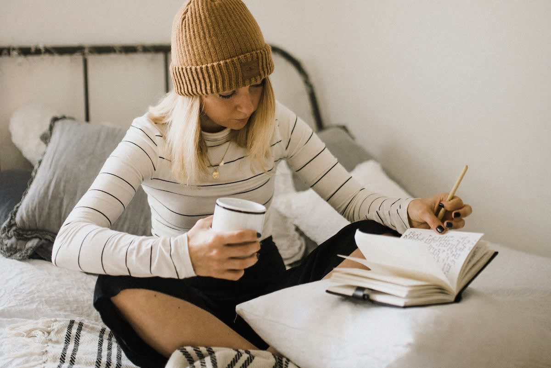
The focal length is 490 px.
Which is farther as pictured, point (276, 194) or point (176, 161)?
point (276, 194)

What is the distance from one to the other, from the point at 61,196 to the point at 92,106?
53 centimetres

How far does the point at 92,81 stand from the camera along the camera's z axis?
71.8 inches

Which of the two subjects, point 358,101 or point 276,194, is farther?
point 358,101

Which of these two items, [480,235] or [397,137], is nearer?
[480,235]

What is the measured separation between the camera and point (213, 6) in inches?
38.7

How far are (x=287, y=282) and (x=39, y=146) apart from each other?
3.43 ft

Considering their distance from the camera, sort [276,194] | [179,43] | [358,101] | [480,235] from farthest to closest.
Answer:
[358,101], [276,194], [179,43], [480,235]

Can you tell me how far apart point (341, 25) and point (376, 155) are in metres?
0.58

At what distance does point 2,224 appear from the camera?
4.62 feet

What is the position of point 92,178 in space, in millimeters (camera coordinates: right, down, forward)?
(-552, -16, 1476)

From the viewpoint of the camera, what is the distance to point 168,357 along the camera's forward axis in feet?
2.84

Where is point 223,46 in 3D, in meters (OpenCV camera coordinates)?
(-0.10, -0.28, 0.98)

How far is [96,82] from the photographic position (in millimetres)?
1831

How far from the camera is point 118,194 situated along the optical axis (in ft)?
3.28

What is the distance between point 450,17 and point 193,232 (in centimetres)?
123

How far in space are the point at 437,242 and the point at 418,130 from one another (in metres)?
0.98

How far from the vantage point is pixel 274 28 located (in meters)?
2.12

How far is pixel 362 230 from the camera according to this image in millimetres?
1049

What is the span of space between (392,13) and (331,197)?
95 centimetres

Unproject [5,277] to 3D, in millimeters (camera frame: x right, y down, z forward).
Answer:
(-675, 235, 1220)

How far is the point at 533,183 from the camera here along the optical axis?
4.73 feet

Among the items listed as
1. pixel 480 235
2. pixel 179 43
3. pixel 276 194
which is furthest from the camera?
pixel 276 194
